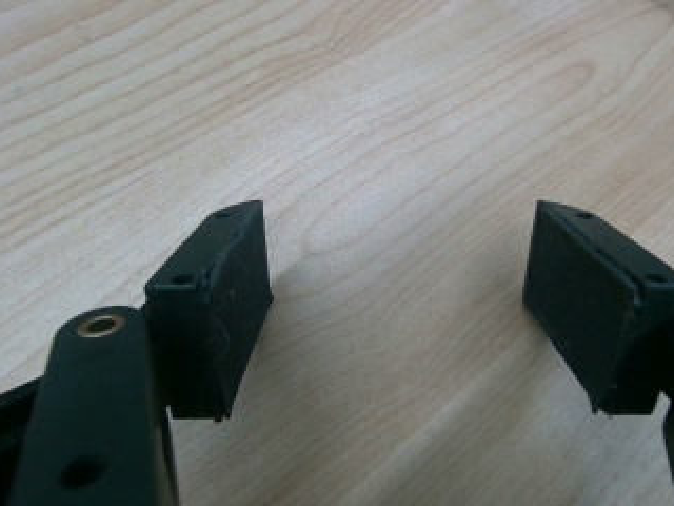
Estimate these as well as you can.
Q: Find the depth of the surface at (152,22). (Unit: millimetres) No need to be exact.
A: Around 149 millimeters.
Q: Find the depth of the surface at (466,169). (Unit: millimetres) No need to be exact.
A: Around 120 millimeters.
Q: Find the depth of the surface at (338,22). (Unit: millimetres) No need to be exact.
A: Around 146 millimeters.
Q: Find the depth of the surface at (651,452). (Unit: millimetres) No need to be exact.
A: Around 88 millimeters.
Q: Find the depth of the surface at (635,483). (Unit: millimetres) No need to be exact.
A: Around 86 millimeters.
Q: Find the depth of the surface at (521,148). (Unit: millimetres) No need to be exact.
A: Around 122 millimeters.
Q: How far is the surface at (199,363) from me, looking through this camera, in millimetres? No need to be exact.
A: 72 millimeters from the camera.
